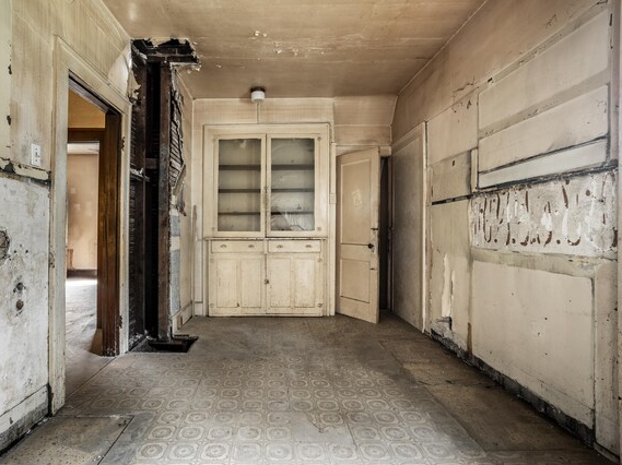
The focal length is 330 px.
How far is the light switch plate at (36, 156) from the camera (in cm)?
181.6
